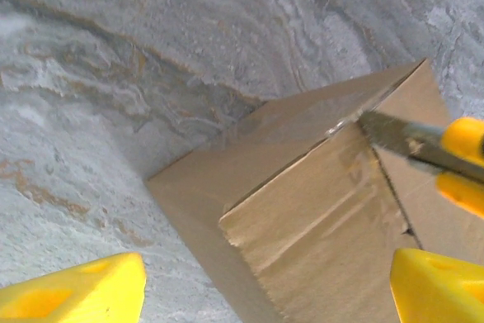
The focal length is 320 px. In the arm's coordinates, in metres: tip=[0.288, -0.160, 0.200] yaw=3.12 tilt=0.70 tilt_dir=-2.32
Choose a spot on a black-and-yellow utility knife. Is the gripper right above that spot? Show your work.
Black-and-yellow utility knife: pixel (472, 155)
Spot straight below the gripper: (233, 249)
Error right in the picture: about 0.050 m
Error up in the picture: about 0.032 m
Picture right, in the arm's axes = (cos(yaw), sin(yaw)) = (cos(3.12), sin(3.12)) = (-1.000, 0.022)
Picture up, in the arm's axes = (-sin(yaw), cos(yaw)) = (-0.022, -1.000)
Move = error right * picture right + error up * picture up = 0.050 * (-1.000, 0.022) + 0.032 * (-0.022, -1.000) = (-0.051, -0.031) m
New position = tip + move = (0.288, -0.160) + (-0.051, -0.031) = (0.237, -0.191) m
Length of the move = sqrt((-0.051)^2 + (-0.031)^2) = 0.060 m
Lined up (within 0.02 m)? 0.060 >= 0.02, so no
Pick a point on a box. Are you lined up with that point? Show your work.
Box: pixel (294, 215)
Spot straight below the gripper: (233, 249)
Error right in the picture: about 0.024 m
Error up in the picture: about 0.012 m
Picture right, in the arm's axes = (cos(yaw), sin(yaw)) = (cos(3.12), sin(3.12)) = (-1.000, 0.022)
Picture up, in the arm's axes = (-sin(yaw), cos(yaw)) = (-0.022, -1.000)
Move = error right * picture right + error up * picture up = 0.024 * (-1.000, 0.022) + 0.012 * (-0.022, -1.000) = (-0.024, -0.011) m
New position = tip + move = (0.288, -0.160) + (-0.024, -0.011) = (0.264, -0.171) m
Length of the move = sqrt((-0.024)^2 + (-0.011)^2) = 0.026 m
Lined up (within 0.02 m)? 0.026 >= 0.02, so no
